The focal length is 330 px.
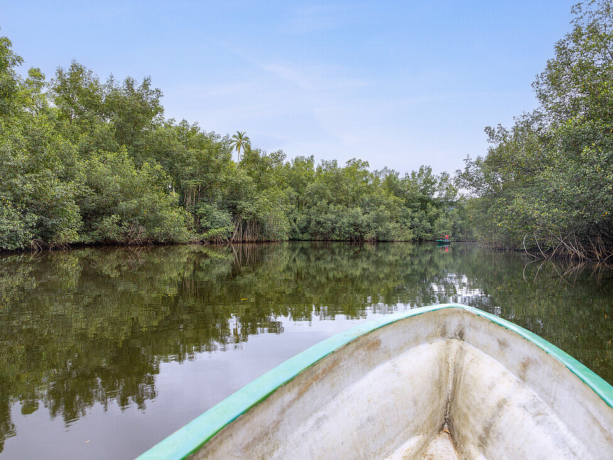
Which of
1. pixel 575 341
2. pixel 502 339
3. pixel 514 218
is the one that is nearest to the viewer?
pixel 502 339

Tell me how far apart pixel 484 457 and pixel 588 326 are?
12.4ft

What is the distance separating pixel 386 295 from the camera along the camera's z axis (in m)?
6.33

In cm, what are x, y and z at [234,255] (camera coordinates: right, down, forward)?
(-335, 120, 1521)

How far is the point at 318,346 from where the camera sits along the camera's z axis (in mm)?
1521

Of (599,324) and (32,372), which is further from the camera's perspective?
(599,324)

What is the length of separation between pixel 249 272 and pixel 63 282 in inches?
164

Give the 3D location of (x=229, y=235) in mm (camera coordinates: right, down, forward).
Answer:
(-6236, 462, 26707)

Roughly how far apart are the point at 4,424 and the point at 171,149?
2316cm

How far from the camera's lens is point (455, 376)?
1916 mm

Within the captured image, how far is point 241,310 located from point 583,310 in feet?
17.5

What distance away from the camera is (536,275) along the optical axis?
31.2ft

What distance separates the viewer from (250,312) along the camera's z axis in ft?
15.8

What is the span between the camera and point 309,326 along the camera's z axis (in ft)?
14.0

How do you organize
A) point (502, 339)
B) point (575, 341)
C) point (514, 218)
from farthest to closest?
point (514, 218)
point (575, 341)
point (502, 339)

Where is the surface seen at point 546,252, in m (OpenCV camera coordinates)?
(13.41, 1.26, 18.03)

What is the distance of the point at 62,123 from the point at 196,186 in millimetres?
8922

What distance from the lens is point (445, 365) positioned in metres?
1.92

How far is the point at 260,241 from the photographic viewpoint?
33.2 meters

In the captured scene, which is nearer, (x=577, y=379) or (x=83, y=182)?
(x=577, y=379)

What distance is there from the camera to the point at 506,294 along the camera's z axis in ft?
21.6

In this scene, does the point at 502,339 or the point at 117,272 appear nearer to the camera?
the point at 502,339

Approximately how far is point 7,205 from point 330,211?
28.6 metres
